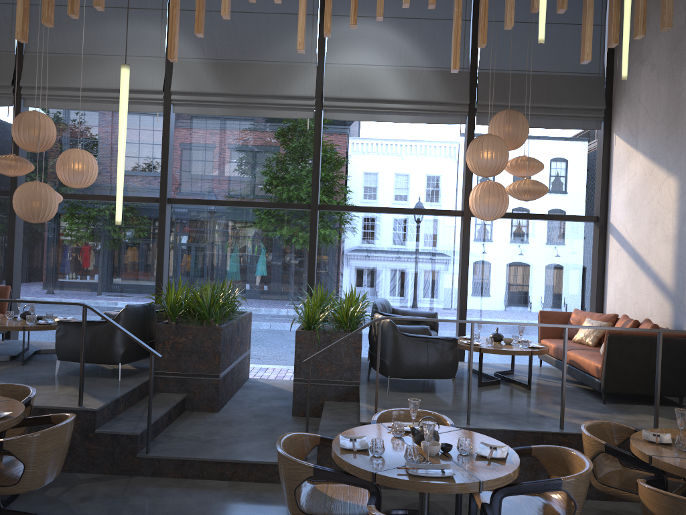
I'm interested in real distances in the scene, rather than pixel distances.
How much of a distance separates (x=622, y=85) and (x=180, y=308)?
6169 millimetres

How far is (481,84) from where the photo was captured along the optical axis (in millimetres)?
8000

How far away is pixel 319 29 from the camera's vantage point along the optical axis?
8050 millimetres

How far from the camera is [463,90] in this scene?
799 centimetres

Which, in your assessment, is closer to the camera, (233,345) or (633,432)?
(633,432)

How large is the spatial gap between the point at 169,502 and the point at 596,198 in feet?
21.5

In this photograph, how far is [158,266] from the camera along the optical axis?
8087mm

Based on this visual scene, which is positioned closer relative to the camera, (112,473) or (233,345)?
(112,473)

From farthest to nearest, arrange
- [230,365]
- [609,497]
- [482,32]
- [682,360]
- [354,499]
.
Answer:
[230,365] → [682,360] → [482,32] → [609,497] → [354,499]

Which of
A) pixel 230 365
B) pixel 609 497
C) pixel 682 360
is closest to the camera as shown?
pixel 609 497

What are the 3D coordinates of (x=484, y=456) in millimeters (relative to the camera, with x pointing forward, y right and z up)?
(3391, 809, -1134)

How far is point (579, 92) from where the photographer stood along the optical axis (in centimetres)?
796

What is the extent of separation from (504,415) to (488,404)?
0.40 meters

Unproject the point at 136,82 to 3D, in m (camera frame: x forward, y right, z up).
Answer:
(8.07, -2.80, 2.38)

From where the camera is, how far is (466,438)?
3.49 meters

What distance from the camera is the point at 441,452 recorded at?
11.3 feet

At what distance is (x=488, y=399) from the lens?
19.0 ft

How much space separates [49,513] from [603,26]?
8.34 meters

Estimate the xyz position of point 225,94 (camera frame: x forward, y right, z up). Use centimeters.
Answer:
(804, -159, 221)

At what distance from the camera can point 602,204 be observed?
7963 mm

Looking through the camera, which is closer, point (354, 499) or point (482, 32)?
point (354, 499)

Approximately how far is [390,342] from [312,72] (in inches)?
160

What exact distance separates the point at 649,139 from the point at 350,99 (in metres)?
3.71
